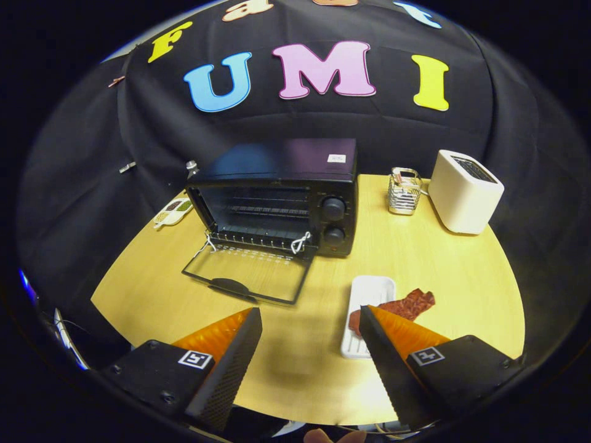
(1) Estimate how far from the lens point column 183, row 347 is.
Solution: Approx. 7.4 cm.
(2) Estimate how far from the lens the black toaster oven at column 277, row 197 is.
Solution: Approx. 49.6 cm.
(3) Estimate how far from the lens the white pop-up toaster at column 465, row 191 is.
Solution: Approx. 29.9 cm.
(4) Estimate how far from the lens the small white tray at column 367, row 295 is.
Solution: Approx. 29.3 cm.
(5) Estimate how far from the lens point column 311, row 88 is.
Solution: Approx. 57.8 cm.
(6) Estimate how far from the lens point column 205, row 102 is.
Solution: Approx. 65.6 cm.
